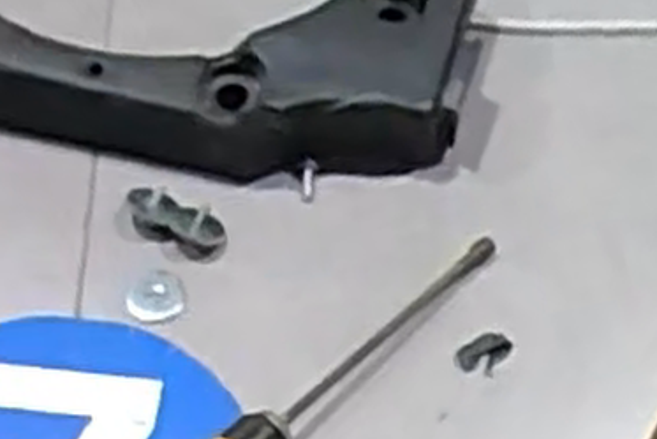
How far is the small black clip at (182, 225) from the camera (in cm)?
103.9
